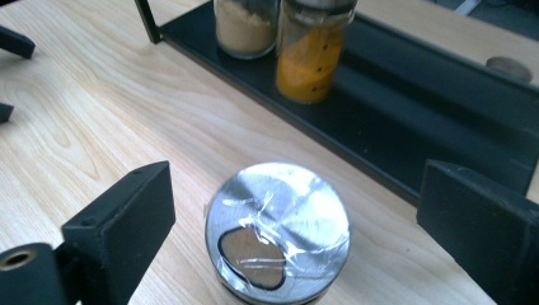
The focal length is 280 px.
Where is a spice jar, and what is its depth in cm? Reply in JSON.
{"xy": [315, 20], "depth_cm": 19.4}
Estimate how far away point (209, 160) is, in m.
0.234
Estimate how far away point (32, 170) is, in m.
0.225
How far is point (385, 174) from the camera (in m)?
0.219
